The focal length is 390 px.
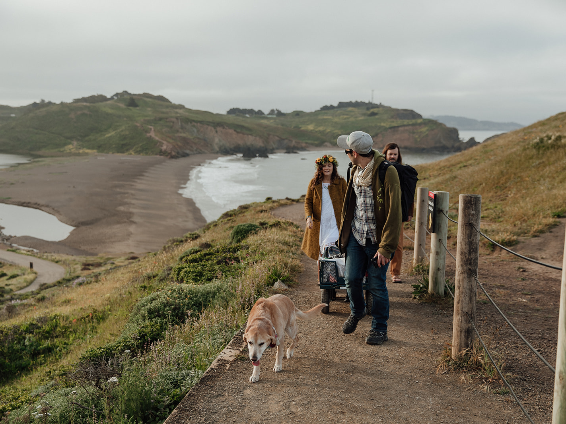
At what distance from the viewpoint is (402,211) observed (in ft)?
14.8

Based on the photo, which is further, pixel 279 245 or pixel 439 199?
pixel 279 245

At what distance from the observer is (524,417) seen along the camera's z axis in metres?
3.39

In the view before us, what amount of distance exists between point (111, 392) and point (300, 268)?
4750 millimetres

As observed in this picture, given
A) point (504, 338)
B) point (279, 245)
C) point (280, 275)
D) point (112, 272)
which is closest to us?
point (504, 338)

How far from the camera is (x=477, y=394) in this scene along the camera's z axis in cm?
375

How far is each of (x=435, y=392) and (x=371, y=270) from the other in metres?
1.37

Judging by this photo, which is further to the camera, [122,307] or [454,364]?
[122,307]

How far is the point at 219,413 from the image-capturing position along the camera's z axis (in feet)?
11.6

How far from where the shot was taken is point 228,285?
715 cm

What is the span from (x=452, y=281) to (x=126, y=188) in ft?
157

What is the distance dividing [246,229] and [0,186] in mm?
52864

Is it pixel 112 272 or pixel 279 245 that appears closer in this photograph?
pixel 279 245

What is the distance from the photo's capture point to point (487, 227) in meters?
11.6

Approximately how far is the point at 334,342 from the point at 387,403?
1313 mm

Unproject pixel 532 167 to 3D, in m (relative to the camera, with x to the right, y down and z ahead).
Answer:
(10.37, -1.85, 16.40)

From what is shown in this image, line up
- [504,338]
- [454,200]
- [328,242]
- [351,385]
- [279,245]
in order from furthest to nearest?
[454,200], [279,245], [328,242], [504,338], [351,385]

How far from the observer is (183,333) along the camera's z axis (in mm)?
5920

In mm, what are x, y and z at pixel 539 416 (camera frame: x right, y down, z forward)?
(2240, 1786, 3449)

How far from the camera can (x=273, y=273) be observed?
23.9ft

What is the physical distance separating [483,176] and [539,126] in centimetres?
1537

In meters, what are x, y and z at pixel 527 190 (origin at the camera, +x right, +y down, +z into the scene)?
(8.97, -0.80, 14.48)

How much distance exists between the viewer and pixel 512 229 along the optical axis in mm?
11009
